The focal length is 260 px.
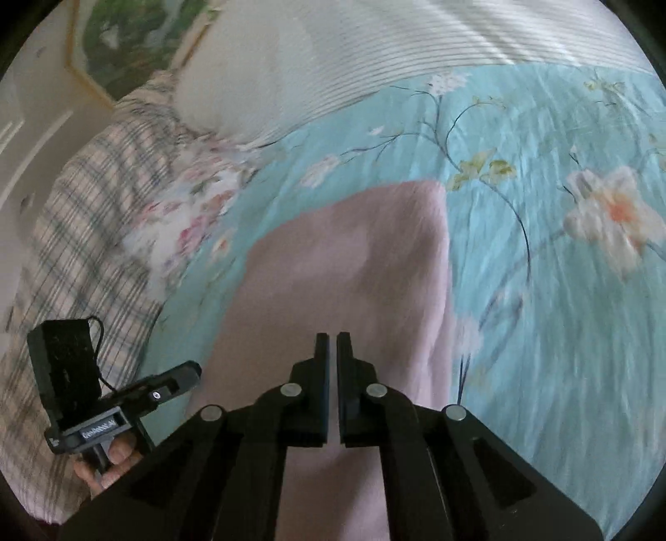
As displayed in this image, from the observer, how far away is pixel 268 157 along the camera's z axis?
532 millimetres

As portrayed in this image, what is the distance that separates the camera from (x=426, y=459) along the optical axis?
47 millimetres

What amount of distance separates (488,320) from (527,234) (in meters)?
0.08

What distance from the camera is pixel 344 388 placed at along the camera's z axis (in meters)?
0.08

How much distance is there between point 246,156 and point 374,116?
15.36 inches

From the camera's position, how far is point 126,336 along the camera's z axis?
0.46 metres

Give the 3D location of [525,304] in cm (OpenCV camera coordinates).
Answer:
(13.3, 2.0, 13.5)

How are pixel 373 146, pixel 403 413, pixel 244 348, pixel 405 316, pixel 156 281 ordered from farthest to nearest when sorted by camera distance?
pixel 156 281
pixel 373 146
pixel 244 348
pixel 405 316
pixel 403 413

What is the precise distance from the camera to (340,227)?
0.698ft

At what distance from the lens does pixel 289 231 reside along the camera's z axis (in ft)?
0.86

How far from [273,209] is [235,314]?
8.98 inches

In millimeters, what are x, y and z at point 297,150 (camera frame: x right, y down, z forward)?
(-60, -238, 451)

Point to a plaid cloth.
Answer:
(83, 208)

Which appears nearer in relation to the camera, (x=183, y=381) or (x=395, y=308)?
(x=395, y=308)

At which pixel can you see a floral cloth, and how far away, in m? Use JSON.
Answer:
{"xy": [196, 208], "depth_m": 0.552}

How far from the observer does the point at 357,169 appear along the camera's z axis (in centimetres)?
31.8

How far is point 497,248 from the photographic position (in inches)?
6.64

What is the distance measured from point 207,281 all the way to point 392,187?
1.265 ft
